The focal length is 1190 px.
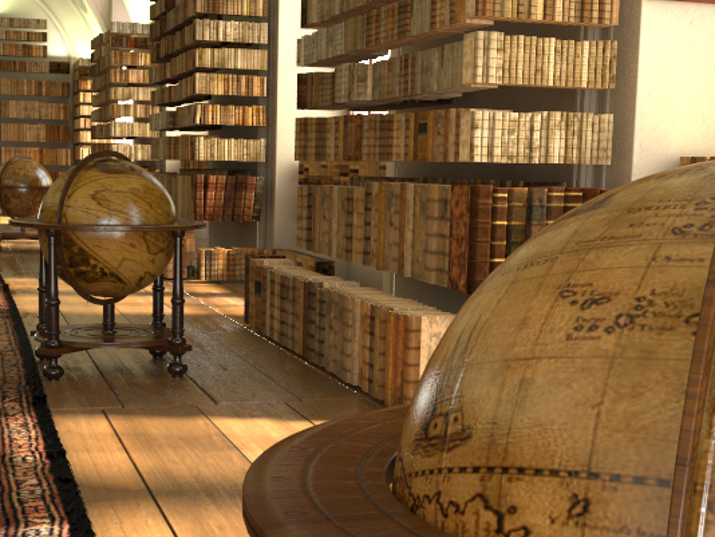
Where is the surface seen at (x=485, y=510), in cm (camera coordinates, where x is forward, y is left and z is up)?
(121, -13, -25)

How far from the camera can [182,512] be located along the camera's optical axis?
4.63 metres

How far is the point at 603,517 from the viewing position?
3.65ft

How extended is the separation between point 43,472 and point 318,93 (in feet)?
15.9

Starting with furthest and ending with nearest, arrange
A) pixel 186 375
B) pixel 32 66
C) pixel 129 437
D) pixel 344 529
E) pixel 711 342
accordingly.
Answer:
1. pixel 32 66
2. pixel 186 375
3. pixel 129 437
4. pixel 344 529
5. pixel 711 342

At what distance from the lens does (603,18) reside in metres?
6.60

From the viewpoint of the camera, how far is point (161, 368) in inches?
312

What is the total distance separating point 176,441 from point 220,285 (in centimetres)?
770

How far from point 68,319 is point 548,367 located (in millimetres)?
9456

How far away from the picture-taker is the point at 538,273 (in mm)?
1327

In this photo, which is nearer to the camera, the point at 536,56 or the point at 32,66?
the point at 536,56

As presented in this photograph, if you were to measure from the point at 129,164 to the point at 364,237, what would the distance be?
1672 millimetres

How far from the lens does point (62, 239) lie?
7.40 meters

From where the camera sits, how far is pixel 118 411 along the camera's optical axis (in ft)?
21.3

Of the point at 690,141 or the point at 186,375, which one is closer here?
the point at 690,141

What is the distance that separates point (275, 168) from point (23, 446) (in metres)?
8.94

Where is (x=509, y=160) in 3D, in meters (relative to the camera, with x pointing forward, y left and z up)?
(6.49, -0.82, 0.58)

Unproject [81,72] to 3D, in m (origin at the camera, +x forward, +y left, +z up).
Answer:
(28.50, 6.61, 4.66)

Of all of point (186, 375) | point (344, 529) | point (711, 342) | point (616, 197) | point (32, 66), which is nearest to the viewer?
point (711, 342)

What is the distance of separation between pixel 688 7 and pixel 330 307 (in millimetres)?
2833

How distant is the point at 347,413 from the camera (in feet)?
21.7

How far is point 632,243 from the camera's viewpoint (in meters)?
1.26
